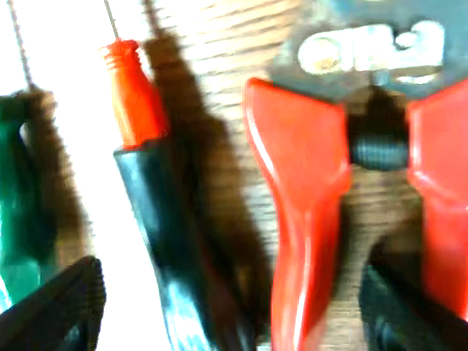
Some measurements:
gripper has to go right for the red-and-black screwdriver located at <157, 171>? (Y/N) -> N
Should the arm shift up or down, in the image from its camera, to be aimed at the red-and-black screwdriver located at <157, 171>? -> up
